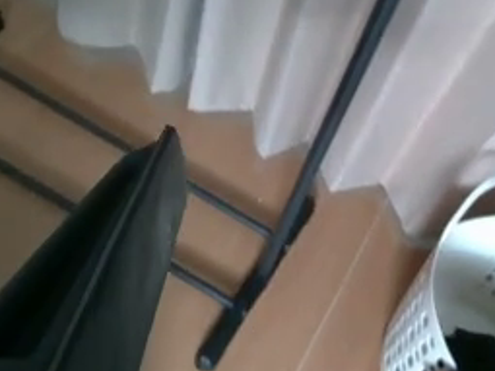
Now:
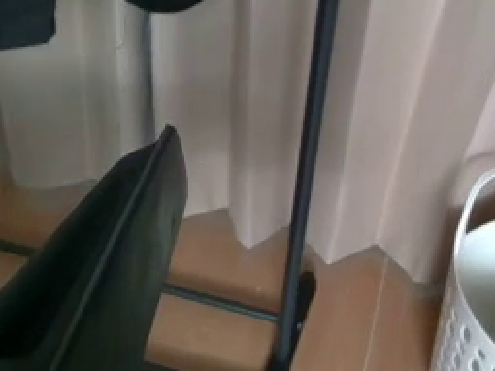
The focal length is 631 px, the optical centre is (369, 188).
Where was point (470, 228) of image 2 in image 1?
[466, 216]
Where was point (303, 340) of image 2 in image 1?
[287, 260]
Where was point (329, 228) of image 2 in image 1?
[341, 162]
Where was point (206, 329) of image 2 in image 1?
[204, 225]
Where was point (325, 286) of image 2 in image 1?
[322, 212]
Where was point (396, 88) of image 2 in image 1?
[438, 64]
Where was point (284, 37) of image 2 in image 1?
out of view
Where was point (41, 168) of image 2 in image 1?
[86, 26]
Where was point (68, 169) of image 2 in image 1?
[111, 33]
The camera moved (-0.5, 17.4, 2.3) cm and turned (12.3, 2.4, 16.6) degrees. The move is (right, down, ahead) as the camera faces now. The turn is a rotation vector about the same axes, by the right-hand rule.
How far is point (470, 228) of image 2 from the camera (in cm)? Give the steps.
Same point in image 1: (466, 216)
Lens distortion: small
Without the rotation = (466, 216) rotated by (-12.3, -2.4, -16.6) degrees = (466, 326)
Disparity in y = 326 - 228 = 98 px
Pixels from centre = 326 - 188 = 138 px
Depth = (focal length * move down - pixels from centre * move ahead) / disparity = (631 * 17.4 - 138 * 2.3) / 98 = (10979.4 - 317.4) / 98 = 10662 / 98 = 108.8 cm
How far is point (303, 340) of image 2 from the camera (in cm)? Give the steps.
Same point in image 1: (287, 260)
Lens distortion: small
Without the rotation = (287, 260) rotated by (-12.3, -2.4, -16.6) degrees = (301, 428)
Disparity in y = 428 - 340 = 88 px
Pixels from centre = 428 - 188 = 240 px
Depth = (focal length * move down - pixels from centre * move ahead) / disparity = (631 * 17.4 - 240 * 2.3) / 88 = (10979.4 - 552) / 88 = 10427.4 / 88 = 118.5 cm
